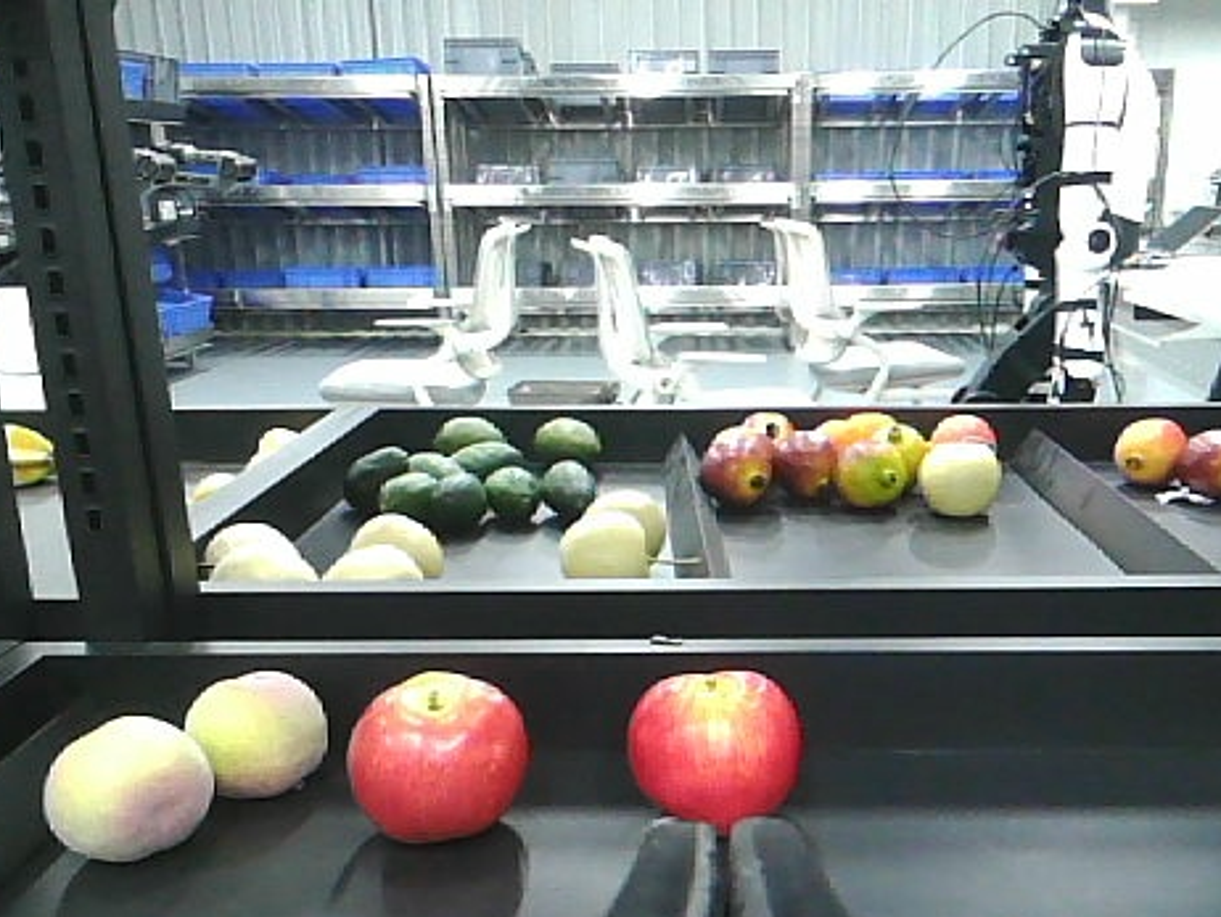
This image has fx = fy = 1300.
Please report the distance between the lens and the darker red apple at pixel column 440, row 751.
About 0.699 meters from the camera.
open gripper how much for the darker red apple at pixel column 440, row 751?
Around 0.097 meters, I'd say.
